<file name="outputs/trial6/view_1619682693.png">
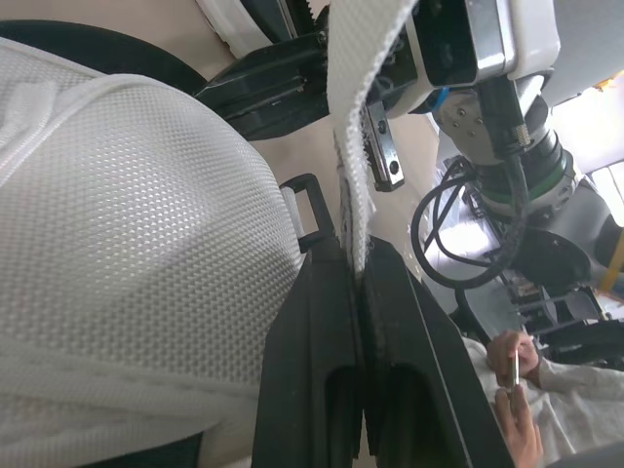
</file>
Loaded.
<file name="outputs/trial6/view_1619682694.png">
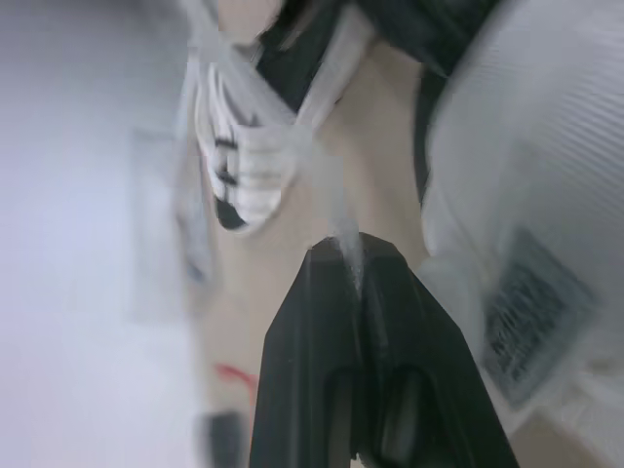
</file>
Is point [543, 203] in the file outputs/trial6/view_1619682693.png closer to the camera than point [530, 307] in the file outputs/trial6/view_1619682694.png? no
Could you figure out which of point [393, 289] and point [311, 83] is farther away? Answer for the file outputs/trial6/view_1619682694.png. point [311, 83]
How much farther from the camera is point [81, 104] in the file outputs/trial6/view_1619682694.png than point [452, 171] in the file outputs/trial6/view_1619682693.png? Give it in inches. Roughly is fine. 20 in
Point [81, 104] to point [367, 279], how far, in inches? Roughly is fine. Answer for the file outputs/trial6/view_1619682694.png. about 37 in
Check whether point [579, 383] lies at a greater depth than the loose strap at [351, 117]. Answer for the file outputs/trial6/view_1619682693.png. yes
